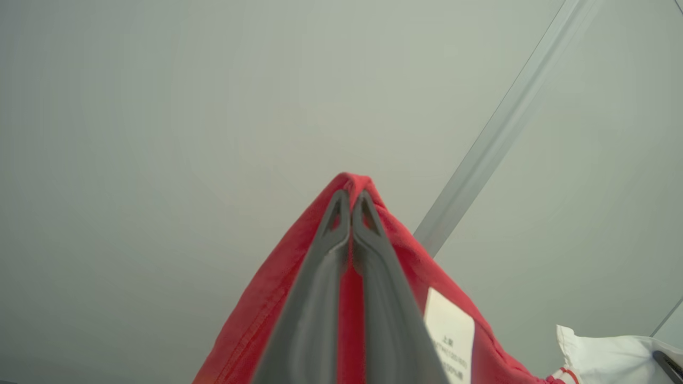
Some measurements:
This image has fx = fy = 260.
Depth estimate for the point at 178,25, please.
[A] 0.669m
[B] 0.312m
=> B
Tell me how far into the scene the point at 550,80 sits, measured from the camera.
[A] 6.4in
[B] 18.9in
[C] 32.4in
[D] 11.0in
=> B
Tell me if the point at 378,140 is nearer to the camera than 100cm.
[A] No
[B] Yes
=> B
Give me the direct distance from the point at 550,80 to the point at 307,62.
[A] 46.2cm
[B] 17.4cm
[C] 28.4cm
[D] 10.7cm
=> A
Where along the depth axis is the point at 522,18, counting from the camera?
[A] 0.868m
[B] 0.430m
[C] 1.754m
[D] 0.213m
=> B
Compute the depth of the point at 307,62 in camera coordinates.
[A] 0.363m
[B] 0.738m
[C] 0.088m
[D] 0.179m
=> A
